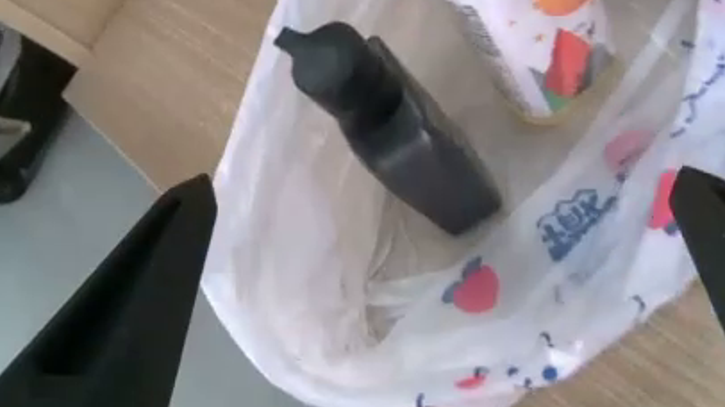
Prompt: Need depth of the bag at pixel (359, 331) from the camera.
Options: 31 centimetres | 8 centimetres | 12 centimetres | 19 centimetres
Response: 31 centimetres

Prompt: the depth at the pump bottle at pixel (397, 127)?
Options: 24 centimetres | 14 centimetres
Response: 24 centimetres

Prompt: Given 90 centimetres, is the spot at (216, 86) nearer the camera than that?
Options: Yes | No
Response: Yes

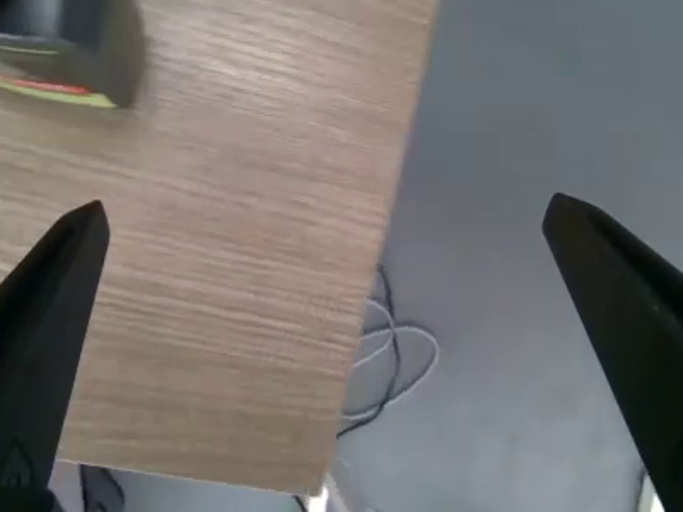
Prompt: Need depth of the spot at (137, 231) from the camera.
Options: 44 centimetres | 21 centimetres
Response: 21 centimetres

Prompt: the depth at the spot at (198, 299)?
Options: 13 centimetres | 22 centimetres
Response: 22 centimetres

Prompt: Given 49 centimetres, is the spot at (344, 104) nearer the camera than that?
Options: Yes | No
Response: Yes

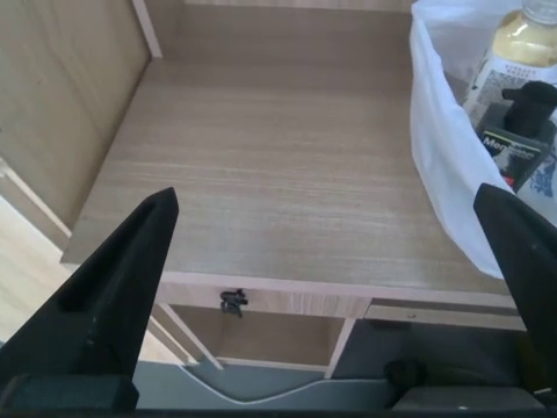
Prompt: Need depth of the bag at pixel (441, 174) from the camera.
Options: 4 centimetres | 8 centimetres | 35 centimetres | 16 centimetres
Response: 35 centimetres

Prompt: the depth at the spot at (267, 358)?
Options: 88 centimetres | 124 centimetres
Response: 88 centimetres

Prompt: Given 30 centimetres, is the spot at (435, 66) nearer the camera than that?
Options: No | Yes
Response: No

